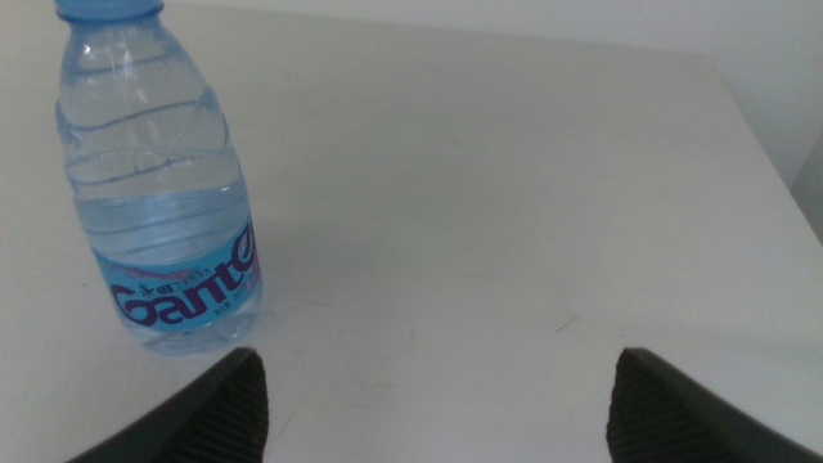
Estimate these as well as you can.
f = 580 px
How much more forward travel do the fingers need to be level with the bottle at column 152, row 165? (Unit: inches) About 4.0 inches.
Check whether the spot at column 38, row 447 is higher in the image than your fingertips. No.
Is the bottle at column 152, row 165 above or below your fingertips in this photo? Above.
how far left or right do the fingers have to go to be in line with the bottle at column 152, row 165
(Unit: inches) 3.9 inches to the left.
